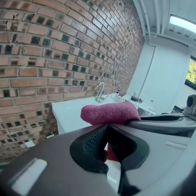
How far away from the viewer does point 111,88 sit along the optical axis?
1020mm

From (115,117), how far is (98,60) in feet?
2.024

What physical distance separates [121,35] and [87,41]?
0.532 meters

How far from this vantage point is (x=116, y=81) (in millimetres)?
1057

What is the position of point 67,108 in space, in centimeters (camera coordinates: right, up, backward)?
(-24.4, -8.8, -49.8)

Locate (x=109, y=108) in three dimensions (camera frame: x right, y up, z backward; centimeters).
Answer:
(2.0, -1.9, -11.3)

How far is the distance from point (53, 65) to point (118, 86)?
1.073m

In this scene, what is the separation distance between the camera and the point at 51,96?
44.0cm

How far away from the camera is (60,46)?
30.8cm

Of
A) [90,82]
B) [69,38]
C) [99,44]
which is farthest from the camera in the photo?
[90,82]

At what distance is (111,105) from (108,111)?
0.55 inches

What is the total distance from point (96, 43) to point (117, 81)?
739 millimetres

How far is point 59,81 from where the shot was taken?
433mm

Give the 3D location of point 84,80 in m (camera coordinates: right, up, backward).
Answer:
(-0.124, 0.164, -0.587)

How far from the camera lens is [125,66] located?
1.019 metres

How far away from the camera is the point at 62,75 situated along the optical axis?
1.388ft

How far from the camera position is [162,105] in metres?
1.170

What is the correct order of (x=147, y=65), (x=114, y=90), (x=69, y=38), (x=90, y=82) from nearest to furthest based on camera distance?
1. (x=69, y=38)
2. (x=90, y=82)
3. (x=114, y=90)
4. (x=147, y=65)

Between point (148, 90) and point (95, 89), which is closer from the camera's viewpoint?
point (95, 89)

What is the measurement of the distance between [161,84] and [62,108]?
2004 mm

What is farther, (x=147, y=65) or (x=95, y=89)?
(x=147, y=65)

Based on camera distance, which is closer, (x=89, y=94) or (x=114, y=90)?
(x=89, y=94)

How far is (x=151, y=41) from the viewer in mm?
1053
